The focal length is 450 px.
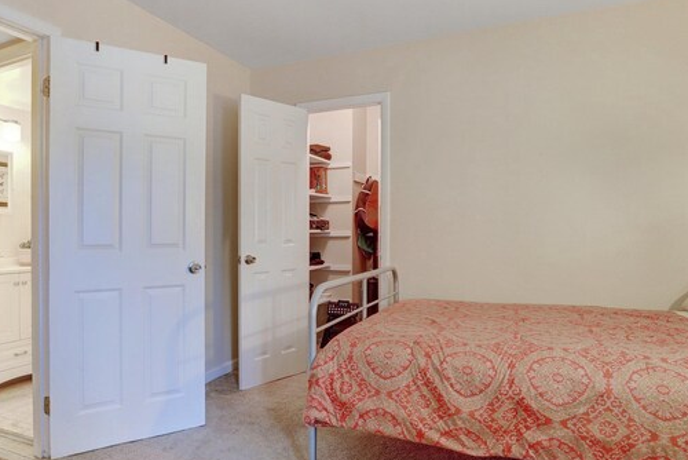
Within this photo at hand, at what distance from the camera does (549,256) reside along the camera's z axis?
294 cm

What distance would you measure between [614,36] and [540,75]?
0.43 metres

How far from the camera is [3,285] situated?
3059 millimetres

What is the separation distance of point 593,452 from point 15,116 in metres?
4.52

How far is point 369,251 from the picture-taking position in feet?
14.5

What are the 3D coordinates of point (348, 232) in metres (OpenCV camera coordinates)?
(0.04, 0.02, 4.49)

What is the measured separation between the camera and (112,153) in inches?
87.2

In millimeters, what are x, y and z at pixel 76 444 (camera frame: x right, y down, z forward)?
(-1307, 1044, 2080)

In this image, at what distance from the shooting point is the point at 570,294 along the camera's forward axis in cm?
289

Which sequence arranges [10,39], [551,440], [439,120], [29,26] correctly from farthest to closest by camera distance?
[439,120], [10,39], [29,26], [551,440]

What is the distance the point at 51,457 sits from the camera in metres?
2.03

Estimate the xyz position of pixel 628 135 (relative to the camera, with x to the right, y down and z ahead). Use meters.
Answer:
(1.67, -0.55, 2.79)

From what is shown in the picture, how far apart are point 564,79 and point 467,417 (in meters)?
2.29

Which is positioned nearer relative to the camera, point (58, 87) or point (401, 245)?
point (58, 87)

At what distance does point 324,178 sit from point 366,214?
1.89 ft

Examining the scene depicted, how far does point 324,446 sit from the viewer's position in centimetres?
222

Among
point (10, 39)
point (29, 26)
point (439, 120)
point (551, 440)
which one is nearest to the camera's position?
point (551, 440)

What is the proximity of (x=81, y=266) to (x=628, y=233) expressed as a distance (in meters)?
3.04

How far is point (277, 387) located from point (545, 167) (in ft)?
7.60

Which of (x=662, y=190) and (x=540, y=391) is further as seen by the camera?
(x=662, y=190)

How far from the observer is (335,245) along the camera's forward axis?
4.59 metres

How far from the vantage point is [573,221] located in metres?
2.89

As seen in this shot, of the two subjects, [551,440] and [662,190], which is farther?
[662,190]
